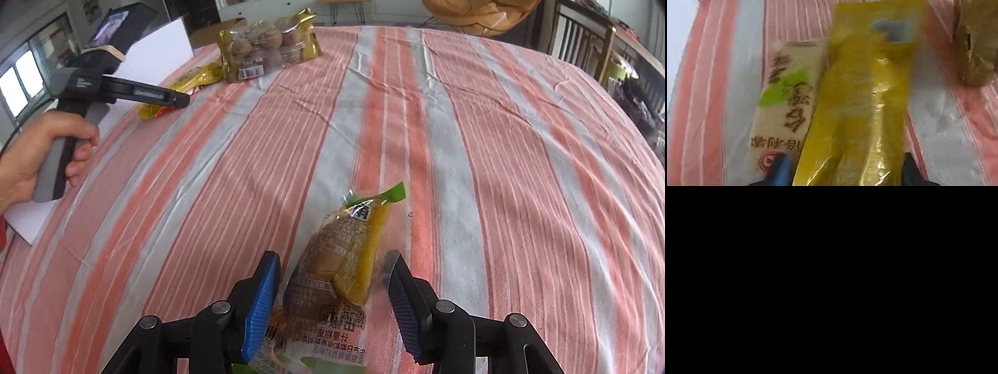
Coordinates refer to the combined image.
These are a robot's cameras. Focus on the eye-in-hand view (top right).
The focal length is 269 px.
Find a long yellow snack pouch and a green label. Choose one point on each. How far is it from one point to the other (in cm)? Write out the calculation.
Long yellow snack pouch: at (856, 135), depth ≈ 11.4 cm
Green label: at (782, 88), depth ≈ 14.5 cm
Offset across the image ≈ 4.4 cm
Depth offset = 14.5 − 11.4 = 3.1 cm
Straight-line distance = √(offset across the image² + depth offset²) = √(4.4² + 3.1²) = 5.4 cm
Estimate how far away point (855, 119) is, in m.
0.12
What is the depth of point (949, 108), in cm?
13.6
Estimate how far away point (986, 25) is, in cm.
10.6
